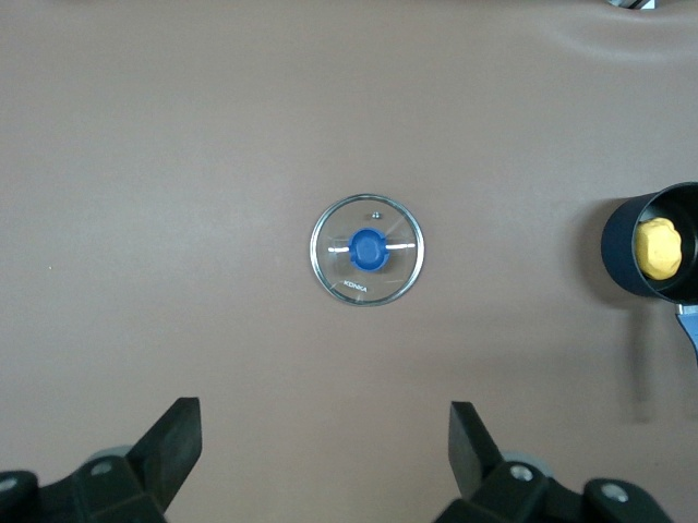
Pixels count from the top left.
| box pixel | box not found |
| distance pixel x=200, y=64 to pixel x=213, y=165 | 6.2 in |
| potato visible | true |
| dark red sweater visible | false |
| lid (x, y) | x=368, y=250 |
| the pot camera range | 23.2 in |
